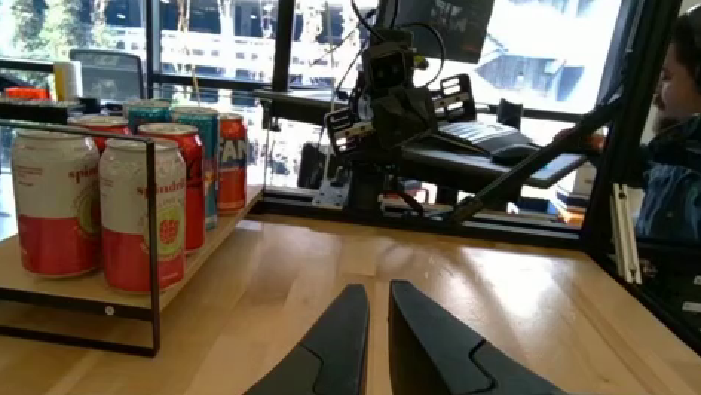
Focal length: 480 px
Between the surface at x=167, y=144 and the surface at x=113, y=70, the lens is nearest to the surface at x=167, y=144.
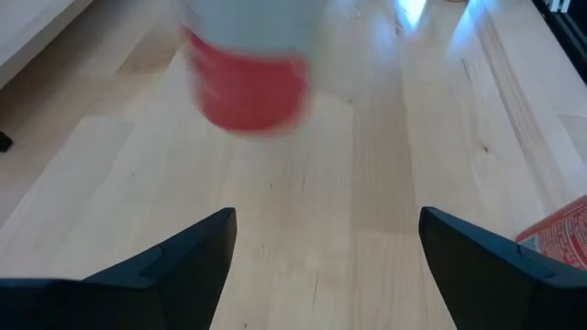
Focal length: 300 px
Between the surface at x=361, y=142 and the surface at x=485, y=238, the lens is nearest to the surface at x=485, y=238.
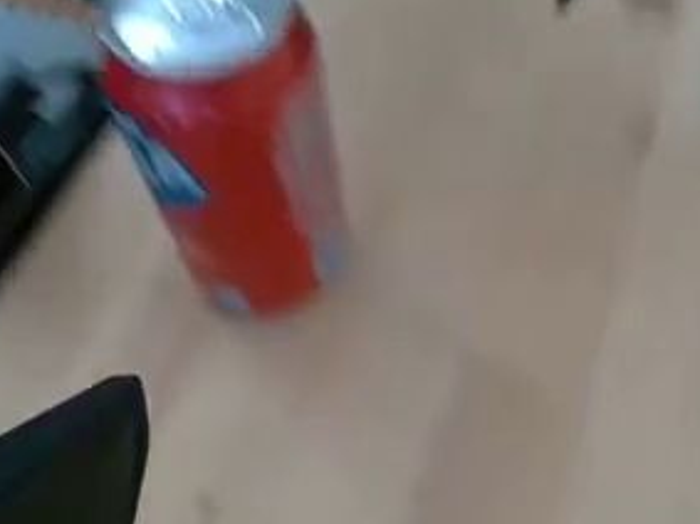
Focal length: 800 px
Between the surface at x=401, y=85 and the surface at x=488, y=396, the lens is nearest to the surface at x=488, y=396.
